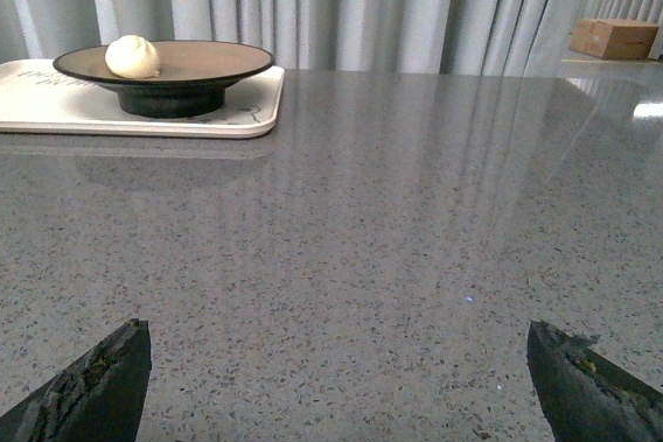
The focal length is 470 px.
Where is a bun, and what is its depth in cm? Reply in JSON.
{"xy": [133, 57], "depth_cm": 48.6}
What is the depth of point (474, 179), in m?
0.363
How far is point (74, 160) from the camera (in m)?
0.379
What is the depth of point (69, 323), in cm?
21.2
